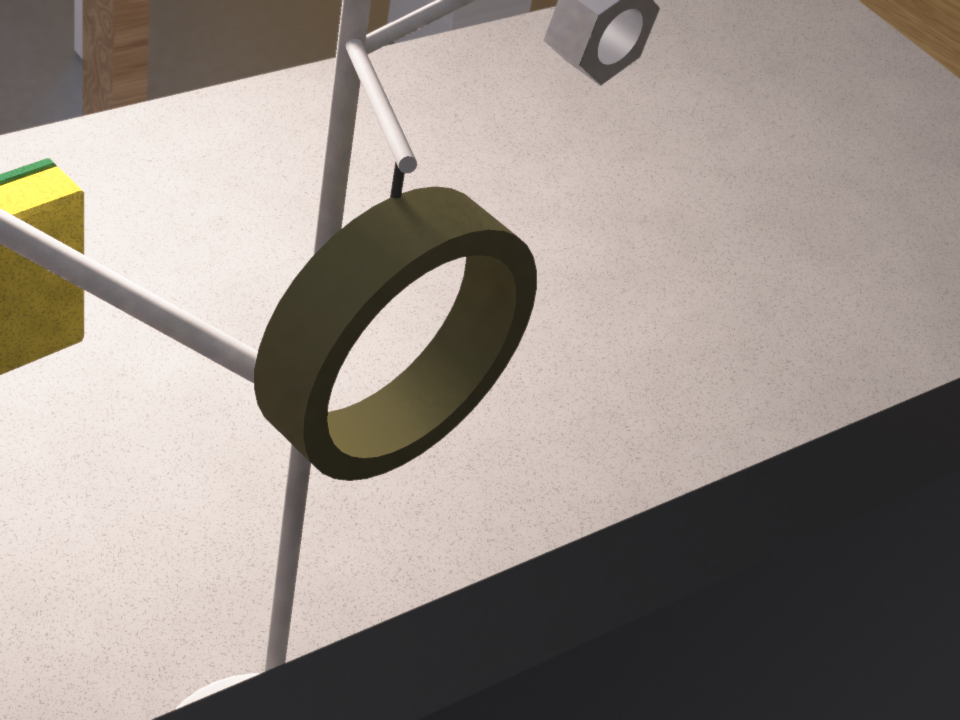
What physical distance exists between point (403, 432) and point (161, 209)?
64.8cm

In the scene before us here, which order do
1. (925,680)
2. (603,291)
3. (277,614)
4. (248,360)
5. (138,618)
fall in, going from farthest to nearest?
(603,291) → (138,618) → (277,614) → (248,360) → (925,680)

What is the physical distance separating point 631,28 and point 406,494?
15.71 inches

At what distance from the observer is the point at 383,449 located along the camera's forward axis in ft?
1.827

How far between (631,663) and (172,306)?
398mm

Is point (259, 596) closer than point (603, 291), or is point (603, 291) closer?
point (259, 596)

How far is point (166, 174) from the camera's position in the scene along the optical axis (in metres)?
1.200

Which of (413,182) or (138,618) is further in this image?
(413,182)

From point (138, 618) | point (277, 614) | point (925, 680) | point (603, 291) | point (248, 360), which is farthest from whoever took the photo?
point (603, 291)

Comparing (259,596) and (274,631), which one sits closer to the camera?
(274,631)

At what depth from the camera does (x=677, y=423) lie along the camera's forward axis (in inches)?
43.24

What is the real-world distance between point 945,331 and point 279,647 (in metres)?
0.604

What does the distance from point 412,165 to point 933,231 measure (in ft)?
2.844

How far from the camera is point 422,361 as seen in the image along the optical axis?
1.902 ft

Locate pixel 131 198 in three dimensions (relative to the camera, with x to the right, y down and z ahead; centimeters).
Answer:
(-23.4, -10.8, 117.6)

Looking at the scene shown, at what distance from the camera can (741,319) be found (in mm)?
1182

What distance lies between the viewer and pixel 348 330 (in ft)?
1.631

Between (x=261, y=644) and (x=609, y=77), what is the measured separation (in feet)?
1.266

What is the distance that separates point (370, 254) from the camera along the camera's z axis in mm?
501

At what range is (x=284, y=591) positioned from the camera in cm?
76.4

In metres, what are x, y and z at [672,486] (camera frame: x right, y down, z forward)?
(0.116, 0.076, 1.057)

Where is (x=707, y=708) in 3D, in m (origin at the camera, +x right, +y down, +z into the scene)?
(0.047, 0.072, 0.359)

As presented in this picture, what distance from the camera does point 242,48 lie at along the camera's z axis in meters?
2.585
